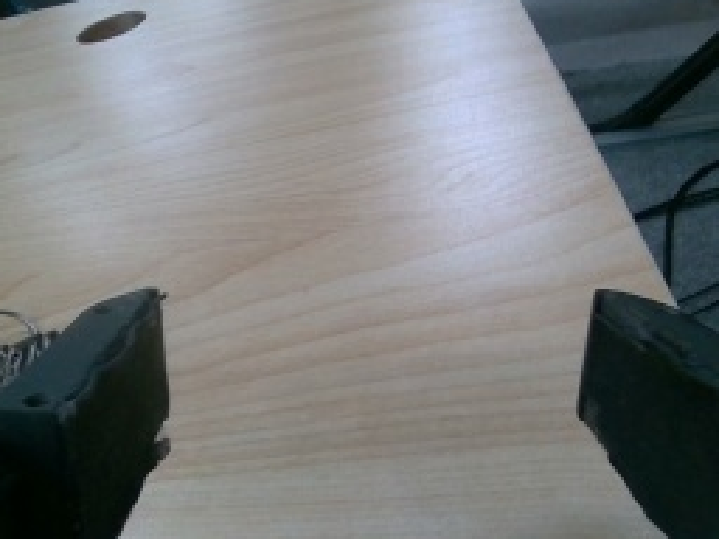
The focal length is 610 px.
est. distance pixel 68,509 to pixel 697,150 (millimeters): 1385
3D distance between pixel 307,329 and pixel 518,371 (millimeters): 57
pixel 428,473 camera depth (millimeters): 131
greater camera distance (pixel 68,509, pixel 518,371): pixel 518,371
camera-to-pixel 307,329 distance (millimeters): 168
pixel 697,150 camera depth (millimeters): 1237
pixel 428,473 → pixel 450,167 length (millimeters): 116
